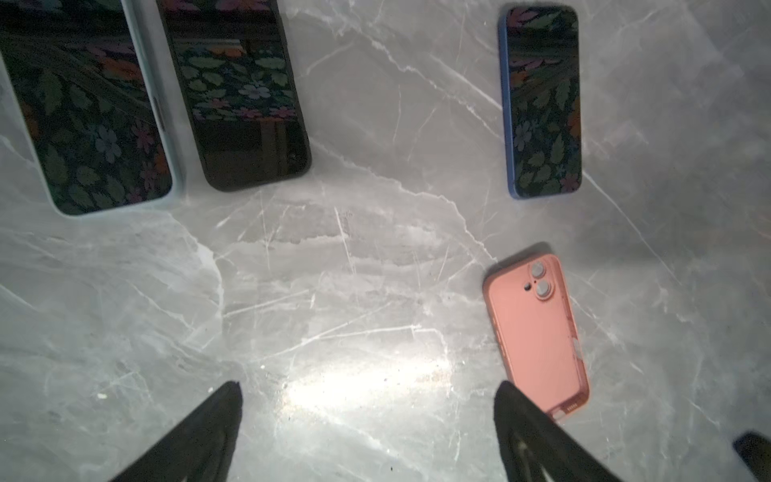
To group a napkin with the pale-cased phone at pixel (x=88, y=112), which side of the photo, right or left, should it be placed on?
left
If the pale-cased phone at pixel (x=88, y=112) got shoved away from the black phone at pixel (x=238, y=92), would it move to the right from the camera's view?
no
